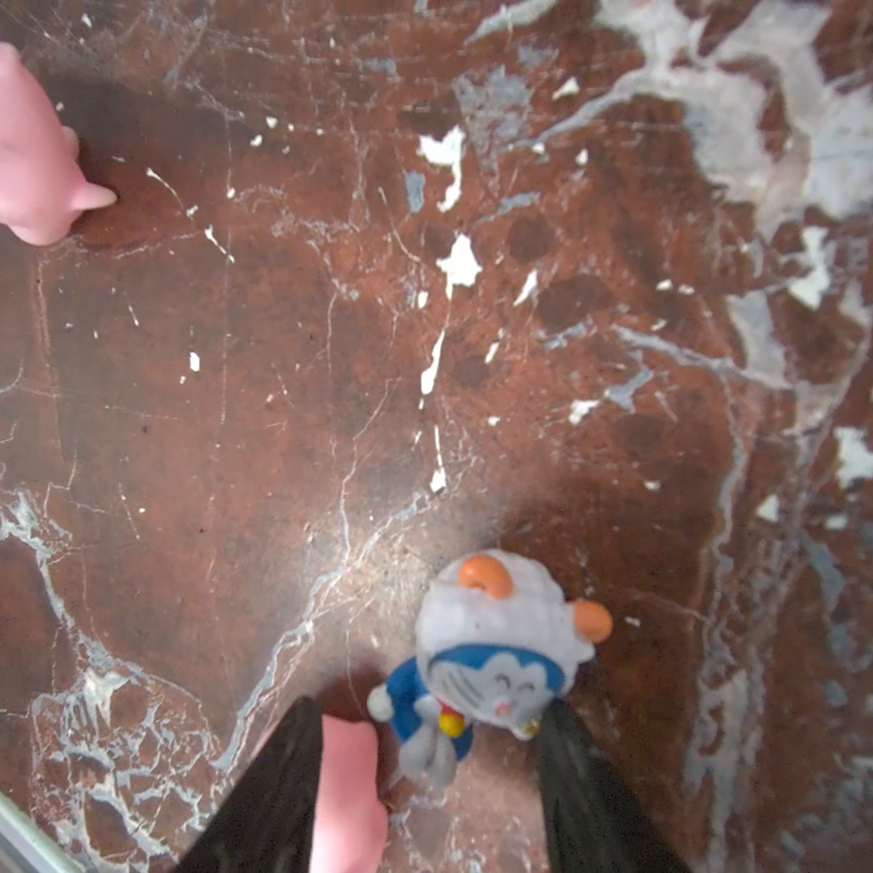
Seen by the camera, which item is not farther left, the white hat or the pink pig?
the white hat

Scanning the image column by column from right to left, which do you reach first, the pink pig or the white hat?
the white hat

